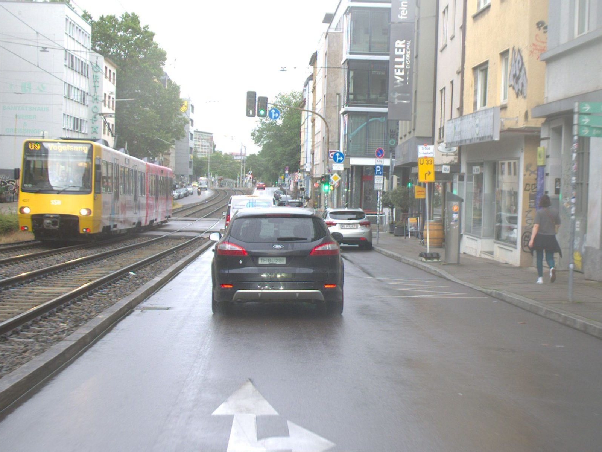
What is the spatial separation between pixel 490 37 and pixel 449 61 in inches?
511

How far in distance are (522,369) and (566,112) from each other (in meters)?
14.2

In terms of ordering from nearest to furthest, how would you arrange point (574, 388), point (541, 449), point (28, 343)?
point (541, 449)
point (574, 388)
point (28, 343)

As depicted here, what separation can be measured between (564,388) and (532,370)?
3.89 feet

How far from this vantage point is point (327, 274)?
1658 cm

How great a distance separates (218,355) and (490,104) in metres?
25.7

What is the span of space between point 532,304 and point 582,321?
305cm

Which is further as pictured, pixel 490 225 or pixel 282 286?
pixel 490 225

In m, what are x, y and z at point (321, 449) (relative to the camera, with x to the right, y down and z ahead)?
(0.13, 1.42, 8.24)

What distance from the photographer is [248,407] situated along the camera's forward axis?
32.5 ft

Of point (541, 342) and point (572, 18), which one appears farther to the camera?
point (572, 18)

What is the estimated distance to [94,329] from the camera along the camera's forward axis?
14.8m

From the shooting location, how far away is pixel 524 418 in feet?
31.6

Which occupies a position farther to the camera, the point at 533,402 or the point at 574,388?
the point at 574,388

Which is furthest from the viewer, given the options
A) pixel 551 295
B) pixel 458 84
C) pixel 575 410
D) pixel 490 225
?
pixel 458 84

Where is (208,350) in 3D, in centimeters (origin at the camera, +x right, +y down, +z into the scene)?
(-98, 131, 1368)

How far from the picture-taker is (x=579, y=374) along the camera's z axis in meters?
12.2

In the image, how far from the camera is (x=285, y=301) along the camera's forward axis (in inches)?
649

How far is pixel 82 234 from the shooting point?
146ft

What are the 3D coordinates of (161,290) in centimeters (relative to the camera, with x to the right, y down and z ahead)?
(-234, 108, 2160)

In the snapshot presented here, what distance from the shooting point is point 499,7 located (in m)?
36.0

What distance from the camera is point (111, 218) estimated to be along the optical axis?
43.0 m

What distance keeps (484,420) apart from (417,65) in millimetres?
42804
